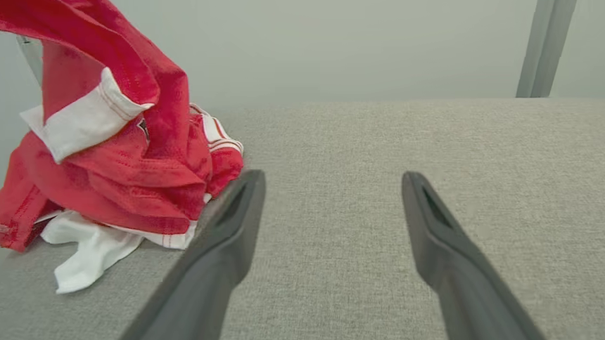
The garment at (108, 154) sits 9.1in from the camera.
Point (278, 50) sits 29.3in from the camera.
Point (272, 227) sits 10.5in from the camera.
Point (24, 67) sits 27.1in from the camera.
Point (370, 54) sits 28.0in from the camera.
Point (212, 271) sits 2.9in from the camera.
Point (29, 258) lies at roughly 11.2in from the camera.
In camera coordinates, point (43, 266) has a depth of 10.7in.
